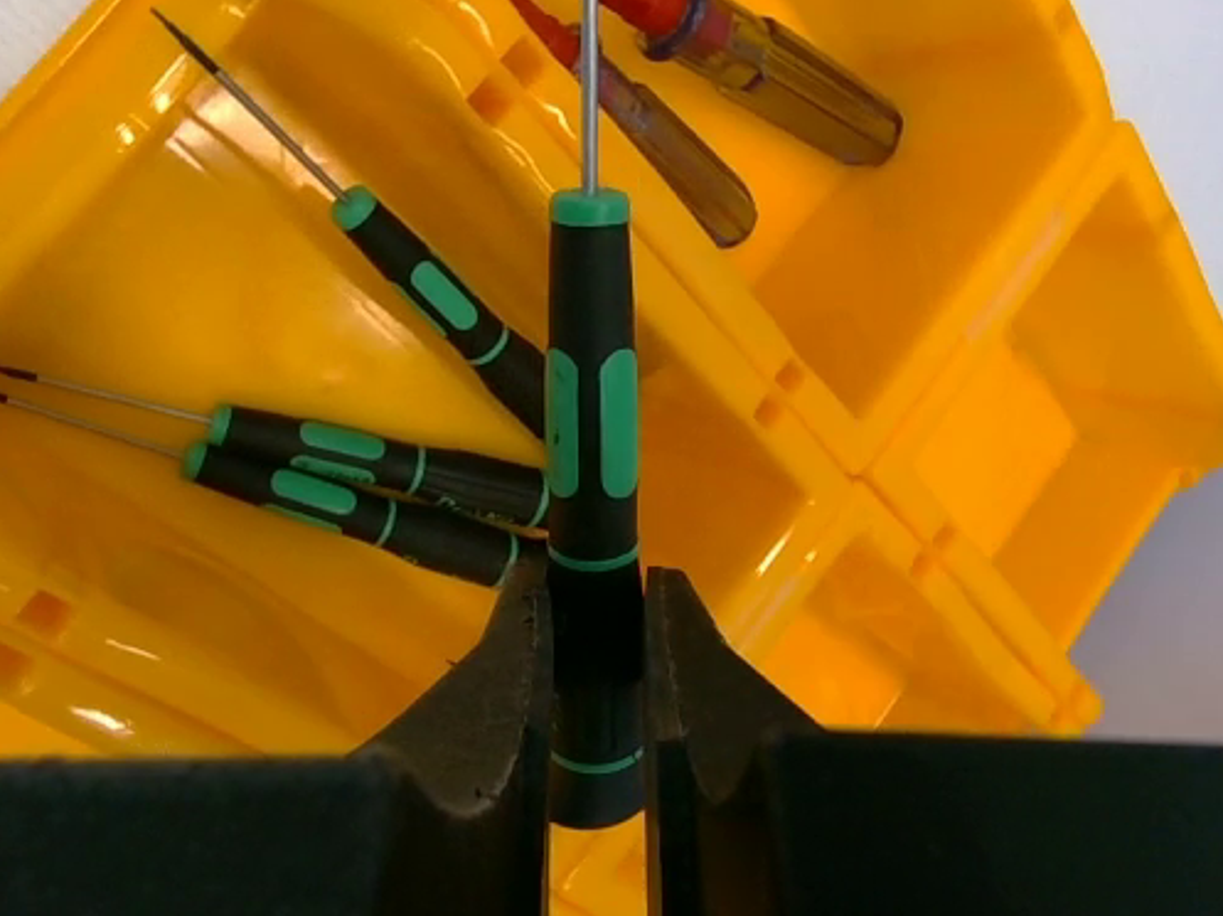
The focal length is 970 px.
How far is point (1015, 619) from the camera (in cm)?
27.1
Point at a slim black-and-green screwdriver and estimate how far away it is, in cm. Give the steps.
Location: (594, 574)
Edges: (549, 334), (633, 332)
Size in the image = sqrt((633 - 549)**2 + (334 - 332)**2) = 84 px
Real size ~ 1.1 cm
Depth = focal length * real size / size in the image = 970 * 1.1 / 84 = 12.7 cm
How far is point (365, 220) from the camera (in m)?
0.199
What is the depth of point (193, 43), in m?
0.172
